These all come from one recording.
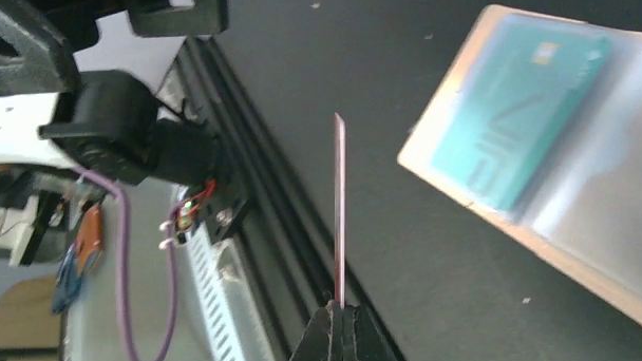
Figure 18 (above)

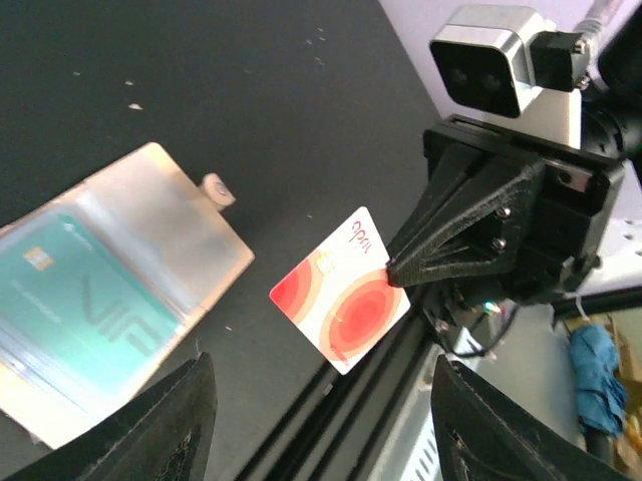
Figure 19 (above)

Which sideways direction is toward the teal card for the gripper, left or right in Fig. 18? right
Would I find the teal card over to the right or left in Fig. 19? left
